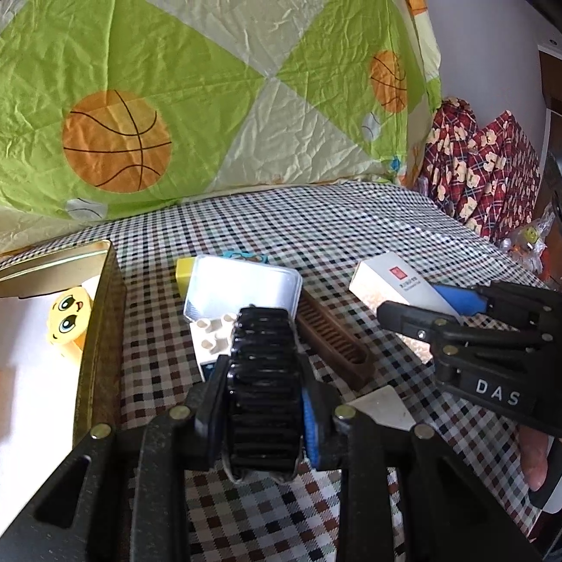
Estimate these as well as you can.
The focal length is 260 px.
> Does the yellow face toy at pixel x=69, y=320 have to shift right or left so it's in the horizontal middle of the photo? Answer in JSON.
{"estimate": "right"}
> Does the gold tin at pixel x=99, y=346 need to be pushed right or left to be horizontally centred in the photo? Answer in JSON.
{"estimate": "right"}
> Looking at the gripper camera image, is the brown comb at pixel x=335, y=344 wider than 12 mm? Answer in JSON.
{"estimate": true}
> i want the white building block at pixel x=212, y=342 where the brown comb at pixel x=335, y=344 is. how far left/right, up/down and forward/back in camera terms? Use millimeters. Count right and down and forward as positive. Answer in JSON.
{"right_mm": 77, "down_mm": 9, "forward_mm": 36}
